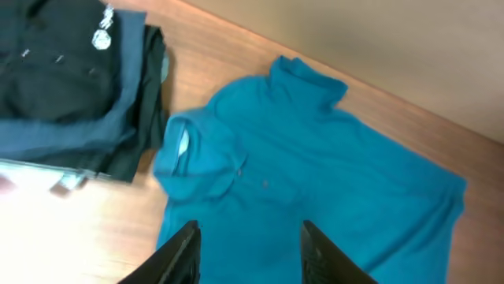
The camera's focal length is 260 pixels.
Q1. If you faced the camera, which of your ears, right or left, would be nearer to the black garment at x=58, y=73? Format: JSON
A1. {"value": "right"}

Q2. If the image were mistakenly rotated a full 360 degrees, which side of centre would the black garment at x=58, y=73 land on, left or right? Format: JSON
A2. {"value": "left"}

